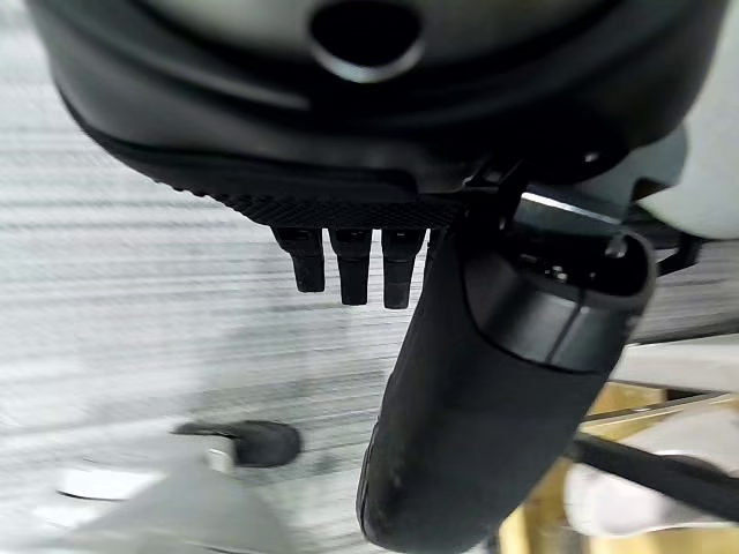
The image puts point (x=245, y=410) at a depth of 52.9 centimetres.
The depth of point (x=84, y=450) is 48.7 centimetres.
The Euclidean distance from point (x=245, y=410) to point (x=239, y=192) measures 53.4 centimetres.
Looking through the camera, point (x=248, y=227) is about 54.2 centimetres away.
A string stretched from point (x=408, y=493) to point (x=84, y=450) would measure 61.0 centimetres.
Seen from the camera, of point (x=357, y=349) and point (x=408, y=493) the further one is point (x=357, y=349).
Between point (x=126, y=402) and point (x=239, y=192), the nearer to the camera turns out to be point (x=239, y=192).
